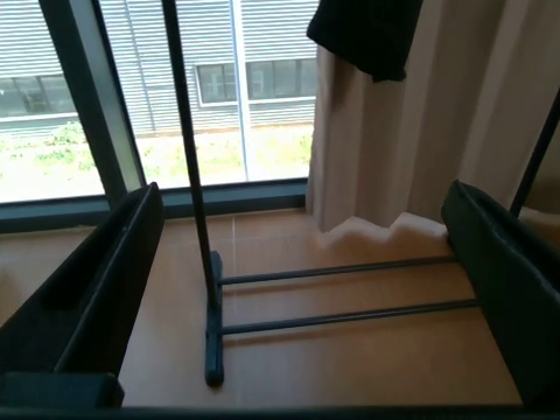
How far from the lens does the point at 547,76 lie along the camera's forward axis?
1010mm

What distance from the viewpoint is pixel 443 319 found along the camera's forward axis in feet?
3.146

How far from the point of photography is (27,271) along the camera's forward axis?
115.4cm

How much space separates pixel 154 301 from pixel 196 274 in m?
0.141

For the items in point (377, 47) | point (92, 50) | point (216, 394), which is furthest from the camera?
point (92, 50)

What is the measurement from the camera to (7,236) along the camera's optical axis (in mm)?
1300

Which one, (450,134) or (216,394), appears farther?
(450,134)

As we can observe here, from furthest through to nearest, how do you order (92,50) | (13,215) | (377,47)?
(13,215)
(92,50)
(377,47)

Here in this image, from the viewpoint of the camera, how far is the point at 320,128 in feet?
3.333

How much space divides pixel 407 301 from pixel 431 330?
10.0 cm

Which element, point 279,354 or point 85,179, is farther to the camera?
point 85,179

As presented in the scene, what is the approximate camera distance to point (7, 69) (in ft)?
3.445

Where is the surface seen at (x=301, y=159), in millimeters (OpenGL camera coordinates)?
(75, 176, -1325)

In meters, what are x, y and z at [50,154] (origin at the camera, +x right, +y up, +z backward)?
(-0.727, 0.176, -1.195)

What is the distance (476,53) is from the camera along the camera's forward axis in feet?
3.116

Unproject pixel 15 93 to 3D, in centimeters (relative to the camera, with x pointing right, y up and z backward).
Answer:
(-76.3, 33.6, -108.7)

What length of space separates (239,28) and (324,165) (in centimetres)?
46.2

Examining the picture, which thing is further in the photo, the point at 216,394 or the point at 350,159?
the point at 350,159

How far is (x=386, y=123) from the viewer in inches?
40.54

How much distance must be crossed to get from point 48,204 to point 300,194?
856 mm

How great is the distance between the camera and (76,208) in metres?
1.259

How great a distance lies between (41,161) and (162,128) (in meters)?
0.399

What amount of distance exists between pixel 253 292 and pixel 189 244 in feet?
1.018
